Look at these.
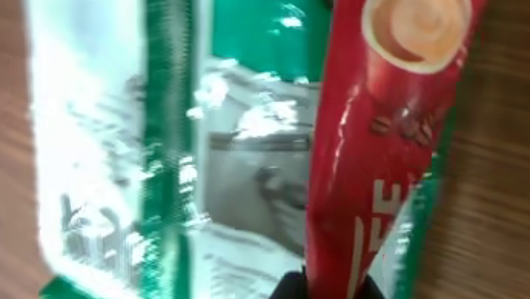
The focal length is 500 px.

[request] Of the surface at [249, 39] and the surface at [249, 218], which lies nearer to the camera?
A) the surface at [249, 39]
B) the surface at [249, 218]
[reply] A
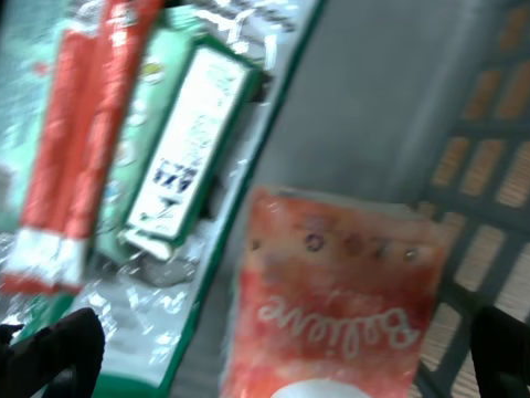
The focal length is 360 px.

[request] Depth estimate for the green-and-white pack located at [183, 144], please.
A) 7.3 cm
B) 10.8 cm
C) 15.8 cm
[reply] C
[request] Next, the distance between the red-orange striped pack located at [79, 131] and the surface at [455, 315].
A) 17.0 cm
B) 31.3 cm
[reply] A
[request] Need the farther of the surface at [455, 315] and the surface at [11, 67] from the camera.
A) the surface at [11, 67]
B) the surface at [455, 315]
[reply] A
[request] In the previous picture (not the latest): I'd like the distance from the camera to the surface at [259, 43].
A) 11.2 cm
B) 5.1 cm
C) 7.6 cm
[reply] A
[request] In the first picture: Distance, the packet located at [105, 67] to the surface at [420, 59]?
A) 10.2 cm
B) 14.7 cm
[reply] A
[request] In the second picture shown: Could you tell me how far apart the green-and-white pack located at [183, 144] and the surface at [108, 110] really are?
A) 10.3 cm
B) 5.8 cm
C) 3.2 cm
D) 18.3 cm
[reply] C
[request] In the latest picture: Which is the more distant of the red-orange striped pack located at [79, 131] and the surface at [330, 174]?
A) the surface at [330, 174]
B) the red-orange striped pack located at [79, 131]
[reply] A
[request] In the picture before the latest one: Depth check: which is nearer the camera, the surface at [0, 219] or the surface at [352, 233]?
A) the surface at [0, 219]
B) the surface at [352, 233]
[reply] B
